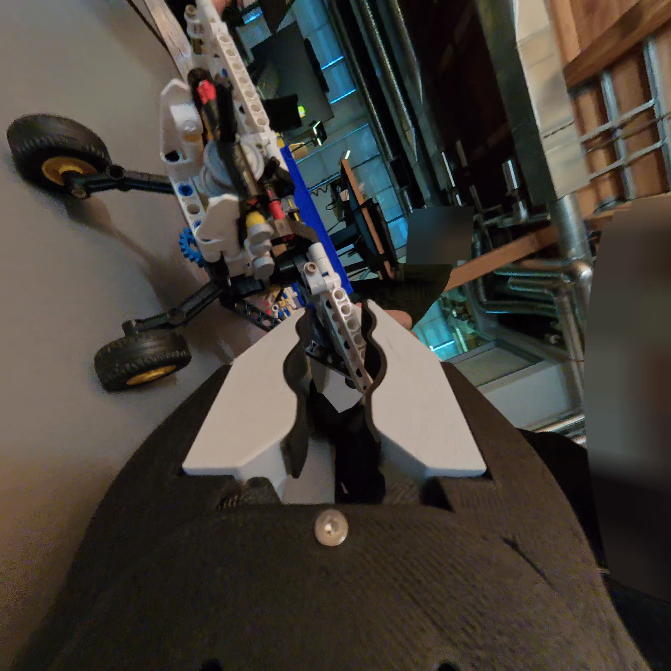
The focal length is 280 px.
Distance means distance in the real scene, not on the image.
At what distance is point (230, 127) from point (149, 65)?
35.9 cm

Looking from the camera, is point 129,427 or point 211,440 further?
point 129,427

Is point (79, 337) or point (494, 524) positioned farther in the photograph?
point (79, 337)

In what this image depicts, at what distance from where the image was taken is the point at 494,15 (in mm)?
2115

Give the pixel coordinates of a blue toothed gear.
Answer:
(188,247)

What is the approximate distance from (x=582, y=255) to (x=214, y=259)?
3269 mm

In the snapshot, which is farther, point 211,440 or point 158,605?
point 211,440

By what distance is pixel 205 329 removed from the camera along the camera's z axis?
191mm

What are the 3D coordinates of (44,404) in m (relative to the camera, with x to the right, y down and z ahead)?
(-0.090, 0.021, 0.087)

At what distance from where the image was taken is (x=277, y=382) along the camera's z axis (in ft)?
0.284

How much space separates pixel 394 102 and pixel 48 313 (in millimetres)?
6075

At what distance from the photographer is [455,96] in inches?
151.92

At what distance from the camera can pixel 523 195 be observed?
9.194ft

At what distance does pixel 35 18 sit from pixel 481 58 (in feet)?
15.084

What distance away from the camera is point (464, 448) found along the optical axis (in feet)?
0.223

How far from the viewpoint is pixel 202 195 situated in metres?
0.110

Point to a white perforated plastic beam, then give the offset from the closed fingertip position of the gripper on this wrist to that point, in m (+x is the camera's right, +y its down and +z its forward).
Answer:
(348, 326), offset (0.006, 0.010, -0.017)

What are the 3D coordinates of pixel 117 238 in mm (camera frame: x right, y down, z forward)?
(-115, -51, 148)

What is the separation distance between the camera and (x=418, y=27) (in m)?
3.932
